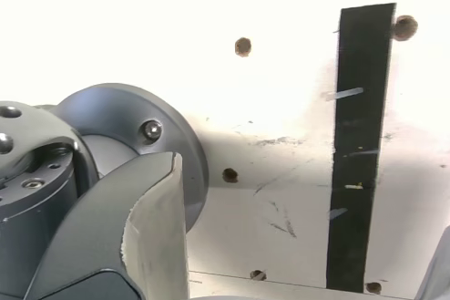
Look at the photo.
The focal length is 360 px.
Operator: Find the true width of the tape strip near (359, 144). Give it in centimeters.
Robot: 2.0
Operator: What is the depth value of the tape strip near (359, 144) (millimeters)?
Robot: 169
